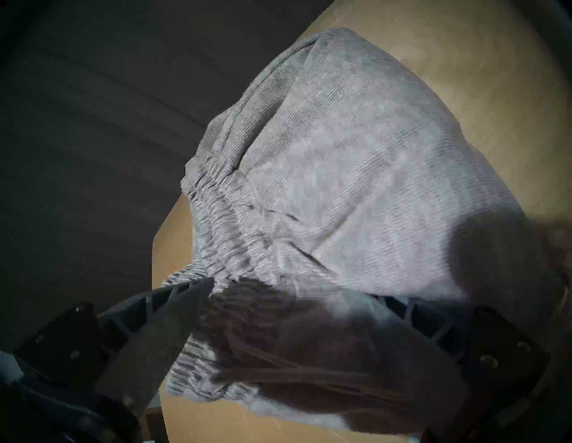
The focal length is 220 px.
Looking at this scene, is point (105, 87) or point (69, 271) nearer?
point (105, 87)

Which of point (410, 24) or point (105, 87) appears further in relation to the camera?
point (105, 87)

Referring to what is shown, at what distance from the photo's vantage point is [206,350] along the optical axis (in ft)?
0.33

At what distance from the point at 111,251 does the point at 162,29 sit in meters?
1.09

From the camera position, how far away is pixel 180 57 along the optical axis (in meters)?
0.58

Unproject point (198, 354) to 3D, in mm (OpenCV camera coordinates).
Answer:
(-42, 67, 101)

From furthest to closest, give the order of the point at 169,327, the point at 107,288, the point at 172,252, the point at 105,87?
1. the point at 107,288
2. the point at 105,87
3. the point at 172,252
4. the point at 169,327

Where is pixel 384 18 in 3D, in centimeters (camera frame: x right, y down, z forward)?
(8.9, -17.6, 15.3)

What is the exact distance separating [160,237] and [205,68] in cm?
56.5

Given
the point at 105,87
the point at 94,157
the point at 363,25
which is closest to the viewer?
the point at 363,25

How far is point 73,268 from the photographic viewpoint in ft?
3.51

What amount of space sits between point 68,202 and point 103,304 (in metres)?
1.08

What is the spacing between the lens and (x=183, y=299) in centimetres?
8.5

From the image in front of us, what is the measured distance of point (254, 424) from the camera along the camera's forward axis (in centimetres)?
15.1

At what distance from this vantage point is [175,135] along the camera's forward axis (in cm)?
76.5

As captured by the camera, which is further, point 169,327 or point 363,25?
point 363,25

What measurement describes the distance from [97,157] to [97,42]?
0.41 m

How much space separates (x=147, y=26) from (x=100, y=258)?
116.7 cm

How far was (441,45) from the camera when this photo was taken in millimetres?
115

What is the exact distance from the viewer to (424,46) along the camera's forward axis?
124 mm

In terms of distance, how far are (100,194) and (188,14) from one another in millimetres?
761

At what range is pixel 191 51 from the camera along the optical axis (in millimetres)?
580

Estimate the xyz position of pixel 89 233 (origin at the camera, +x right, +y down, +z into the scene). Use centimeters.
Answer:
(-95.4, 6.9, 94.4)
